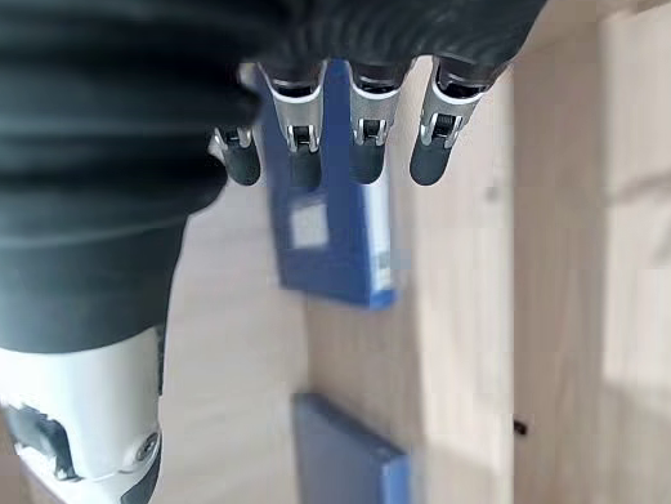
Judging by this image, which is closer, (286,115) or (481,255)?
(286,115)

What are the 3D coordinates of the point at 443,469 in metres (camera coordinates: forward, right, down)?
(0.438, 0.115, 0.233)

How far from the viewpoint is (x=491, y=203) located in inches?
14.11

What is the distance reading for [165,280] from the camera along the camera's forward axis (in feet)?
0.200

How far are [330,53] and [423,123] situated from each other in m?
0.081

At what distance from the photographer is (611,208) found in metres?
0.619

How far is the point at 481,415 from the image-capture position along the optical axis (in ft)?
1.291

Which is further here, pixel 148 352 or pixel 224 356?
pixel 224 356

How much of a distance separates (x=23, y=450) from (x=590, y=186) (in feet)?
2.377

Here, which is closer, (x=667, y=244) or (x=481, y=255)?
(x=481, y=255)

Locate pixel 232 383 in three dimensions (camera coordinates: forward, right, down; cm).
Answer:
(54.5, -14.4, 18.5)

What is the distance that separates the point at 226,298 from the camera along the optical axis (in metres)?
0.526

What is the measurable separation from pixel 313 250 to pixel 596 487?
0.601 m

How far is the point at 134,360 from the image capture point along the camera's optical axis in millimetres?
58

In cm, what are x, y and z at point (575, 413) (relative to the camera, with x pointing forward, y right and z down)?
(68.2, 38.1, 25.9)

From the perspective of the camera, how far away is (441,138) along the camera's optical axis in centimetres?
15.9

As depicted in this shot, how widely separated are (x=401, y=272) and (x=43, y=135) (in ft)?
1.339

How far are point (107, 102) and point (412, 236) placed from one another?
15.35 inches

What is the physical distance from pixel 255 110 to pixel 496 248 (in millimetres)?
329

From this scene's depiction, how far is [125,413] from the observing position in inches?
2.36

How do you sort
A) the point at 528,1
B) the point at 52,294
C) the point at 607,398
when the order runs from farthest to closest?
the point at 607,398, the point at 528,1, the point at 52,294

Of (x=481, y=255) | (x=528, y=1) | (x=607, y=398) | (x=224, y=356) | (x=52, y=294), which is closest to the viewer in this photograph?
(x=52, y=294)

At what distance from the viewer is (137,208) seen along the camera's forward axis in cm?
4.9
